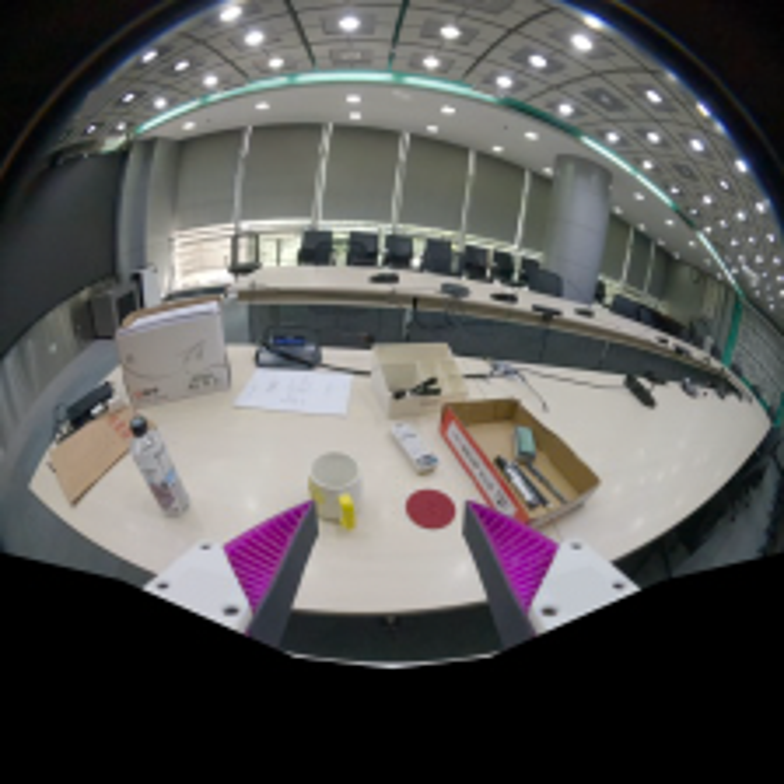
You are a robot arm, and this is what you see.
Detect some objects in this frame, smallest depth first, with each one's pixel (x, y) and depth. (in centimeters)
1. clear plastic bottle: [152, 456], 33.8 cm
2. white mug: [334, 484], 50.7 cm
3. red round coaster: [432, 509], 51.5 cm
4. white remote control: [414, 449], 61.3 cm
5. white box: [173, 351], 61.4 cm
6. green small box: [523, 439], 65.7 cm
7. brown cardboard box: [474, 432], 72.3 cm
8. white paper sheet: [327, 393], 79.6 cm
9. white box: [397, 365], 80.4 cm
10. black office chair: [621, 306], 306.1 cm
11. black office chair: [544, 281], 323.8 cm
12. black office chair: [316, 246], 417.6 cm
13. black office chair: [362, 250], 442.8 cm
14. black office chair: [243, 257], 444.2 cm
15. black office chair: [435, 253], 479.5 cm
16. black office chair: [474, 260], 531.5 cm
17. black office chair: [502, 267], 553.4 cm
18. black office chair: [526, 271], 571.5 cm

